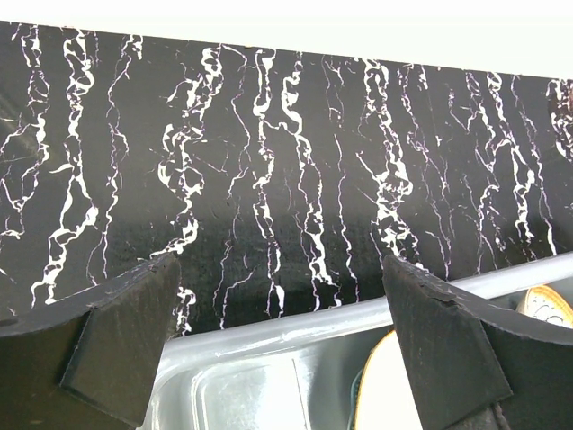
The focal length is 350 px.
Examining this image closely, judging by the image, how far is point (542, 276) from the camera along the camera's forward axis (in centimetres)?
30.7

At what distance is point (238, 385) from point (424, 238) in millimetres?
290

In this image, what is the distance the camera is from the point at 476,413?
0.261 feet

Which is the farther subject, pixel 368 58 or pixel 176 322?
pixel 368 58

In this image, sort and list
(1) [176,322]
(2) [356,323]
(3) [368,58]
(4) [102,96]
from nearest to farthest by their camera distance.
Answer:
(2) [356,323], (1) [176,322], (4) [102,96], (3) [368,58]

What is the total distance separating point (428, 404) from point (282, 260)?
1.020 ft

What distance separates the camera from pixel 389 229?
453mm

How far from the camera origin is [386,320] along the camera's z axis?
266mm

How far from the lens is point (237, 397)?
35.6 centimetres

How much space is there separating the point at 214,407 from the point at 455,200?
0.40 m

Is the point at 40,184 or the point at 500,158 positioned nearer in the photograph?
the point at 40,184

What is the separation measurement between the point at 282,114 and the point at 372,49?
0.581 feet

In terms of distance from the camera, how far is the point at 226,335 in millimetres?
242

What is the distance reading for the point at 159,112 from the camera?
0.43m

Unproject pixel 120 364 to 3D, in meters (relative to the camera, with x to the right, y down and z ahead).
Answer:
(-0.046, 0.041, 0.096)

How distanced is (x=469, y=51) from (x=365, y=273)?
38.1cm

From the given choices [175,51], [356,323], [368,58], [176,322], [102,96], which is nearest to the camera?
[356,323]

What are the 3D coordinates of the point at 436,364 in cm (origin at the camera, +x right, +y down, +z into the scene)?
(4.3, 4.3, 9.9)

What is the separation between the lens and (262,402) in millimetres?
361

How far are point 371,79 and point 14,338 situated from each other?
1.755ft

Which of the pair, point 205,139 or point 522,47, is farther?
point 522,47

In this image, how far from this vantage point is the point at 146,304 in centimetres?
11.3

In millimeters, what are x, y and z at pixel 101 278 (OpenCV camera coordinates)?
(-194, 66, 365)
